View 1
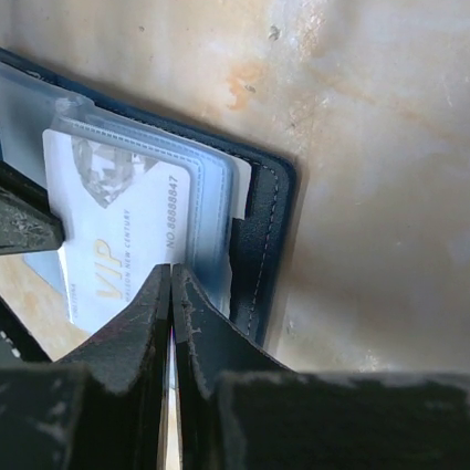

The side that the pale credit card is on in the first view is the left.
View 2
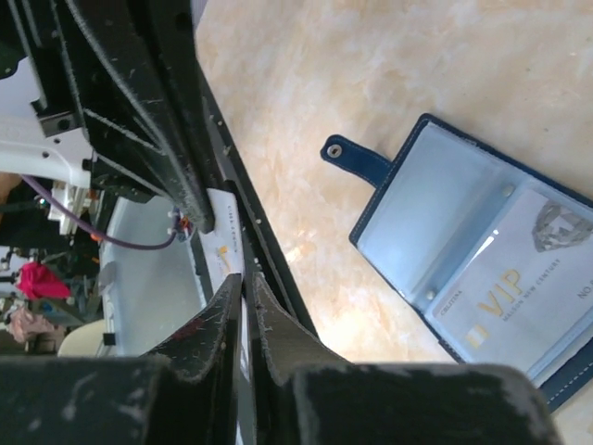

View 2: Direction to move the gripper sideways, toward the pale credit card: right.
